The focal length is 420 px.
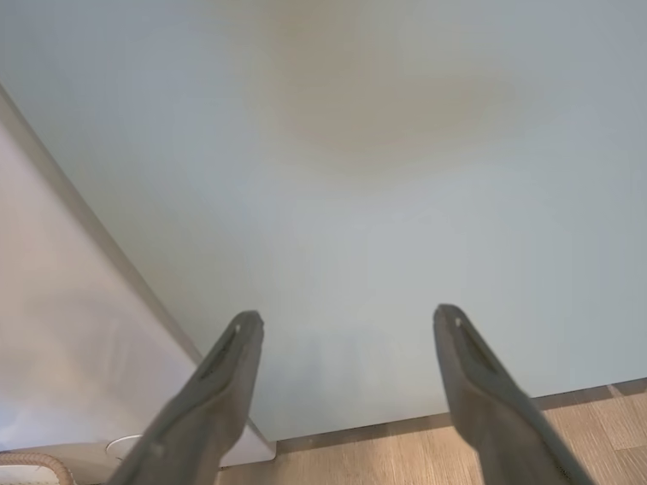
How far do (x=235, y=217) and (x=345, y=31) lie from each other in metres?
0.115

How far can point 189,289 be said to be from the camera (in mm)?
280

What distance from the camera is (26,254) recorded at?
0.255 metres

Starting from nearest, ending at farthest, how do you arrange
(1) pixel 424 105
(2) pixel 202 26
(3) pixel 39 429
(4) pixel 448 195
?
(2) pixel 202 26, (1) pixel 424 105, (4) pixel 448 195, (3) pixel 39 429

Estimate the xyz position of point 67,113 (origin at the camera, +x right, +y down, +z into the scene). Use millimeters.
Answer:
(-117, -59, 200)

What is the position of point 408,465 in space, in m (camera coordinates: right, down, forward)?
(0.101, 0.266, 0.471)

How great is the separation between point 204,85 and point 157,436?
0.535 feet

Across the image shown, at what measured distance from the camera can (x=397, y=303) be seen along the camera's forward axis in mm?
302

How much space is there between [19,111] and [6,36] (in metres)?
0.035

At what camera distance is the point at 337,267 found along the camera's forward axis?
0.900 ft

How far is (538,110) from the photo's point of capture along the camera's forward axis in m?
0.208

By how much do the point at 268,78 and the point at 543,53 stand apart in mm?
127

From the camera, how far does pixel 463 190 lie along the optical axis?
0.238 m

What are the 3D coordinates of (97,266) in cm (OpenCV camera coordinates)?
(-14.0, 1.6, 26.5)

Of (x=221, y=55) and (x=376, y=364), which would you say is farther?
(x=376, y=364)

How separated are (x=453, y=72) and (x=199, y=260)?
0.179m

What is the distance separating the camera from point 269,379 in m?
0.359

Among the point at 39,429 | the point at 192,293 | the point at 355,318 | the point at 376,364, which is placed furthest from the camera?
the point at 39,429

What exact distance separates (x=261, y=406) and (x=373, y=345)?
135mm

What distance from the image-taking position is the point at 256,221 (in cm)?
24.5

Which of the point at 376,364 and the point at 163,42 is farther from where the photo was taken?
the point at 376,364

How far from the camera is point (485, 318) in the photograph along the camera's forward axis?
12.59 inches

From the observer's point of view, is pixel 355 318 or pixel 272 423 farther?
pixel 272 423
